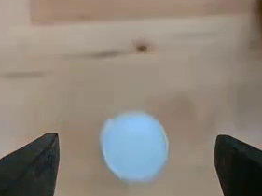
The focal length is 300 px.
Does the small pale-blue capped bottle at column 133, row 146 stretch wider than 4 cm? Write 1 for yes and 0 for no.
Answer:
0
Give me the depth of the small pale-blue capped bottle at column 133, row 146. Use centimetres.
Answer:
11.8
